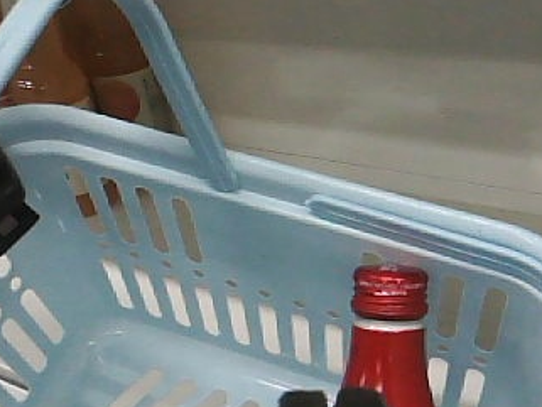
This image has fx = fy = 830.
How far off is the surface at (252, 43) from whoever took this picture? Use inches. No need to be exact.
28
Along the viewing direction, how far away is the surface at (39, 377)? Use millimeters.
444
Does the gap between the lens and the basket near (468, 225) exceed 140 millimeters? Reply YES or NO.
YES.
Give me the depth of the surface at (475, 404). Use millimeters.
391
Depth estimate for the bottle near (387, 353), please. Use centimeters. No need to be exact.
29
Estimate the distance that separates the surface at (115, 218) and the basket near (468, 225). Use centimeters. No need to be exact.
19
